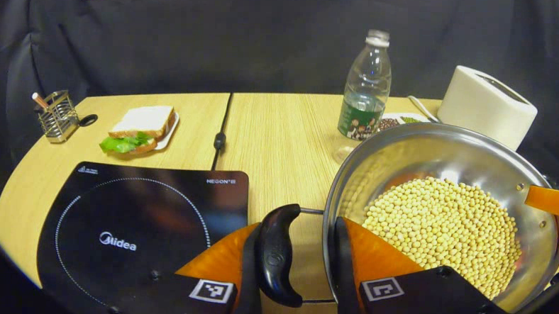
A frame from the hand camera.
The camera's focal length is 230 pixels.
the pot seen at (444, 219) to pixel (220, 211) straight line - 22.0 cm
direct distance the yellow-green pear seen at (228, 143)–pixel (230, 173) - Yellow-green pear not visible
depth to pixel (134, 66) - 54.5 cm
farther object (pixel (391, 56) | pixel (421, 127)) - Pixel (391, 56)
